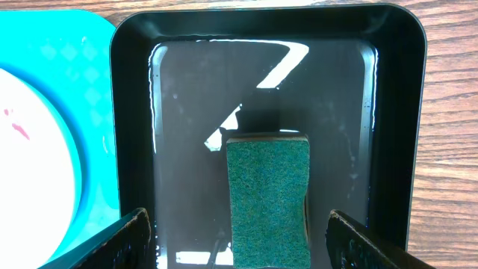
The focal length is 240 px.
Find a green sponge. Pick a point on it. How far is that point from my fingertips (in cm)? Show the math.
Where the fingertips would meet: at (236, 222), depth ≈ 9.5 cm
Green sponge: at (267, 160), depth ≈ 16.0 cm
Ahead = object depth - fingertip depth = 16.0 - 9.5 = 6.5 cm
Right of the fingertips ≈ 2.1 cm
Down from the fingertips ≈ -1.7 cm
Straight-line distance = √(ahead² + right² + down²) = √(6.5² + 2.1² + (-1.7)²) = 7.0 cm
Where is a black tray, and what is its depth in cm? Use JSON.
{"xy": [379, 27], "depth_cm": 15.3}
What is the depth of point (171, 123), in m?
0.193
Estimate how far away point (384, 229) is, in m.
0.172
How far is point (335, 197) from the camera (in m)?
0.189
